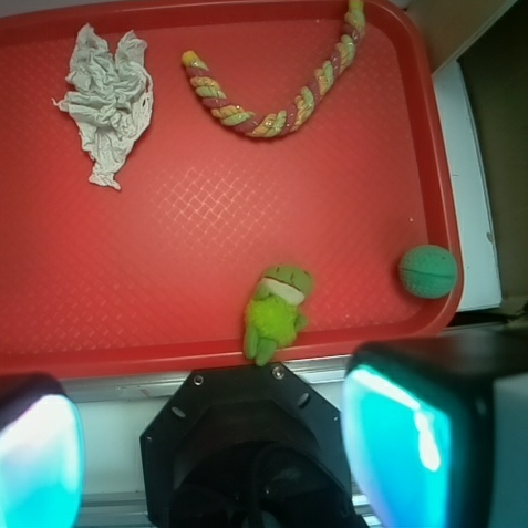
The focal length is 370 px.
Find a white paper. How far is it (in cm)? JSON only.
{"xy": [107, 103], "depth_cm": 29.2}
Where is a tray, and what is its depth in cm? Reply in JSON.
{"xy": [213, 217], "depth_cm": 29.1}
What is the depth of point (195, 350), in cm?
27.4
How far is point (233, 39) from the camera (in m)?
0.30
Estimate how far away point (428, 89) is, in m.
0.28
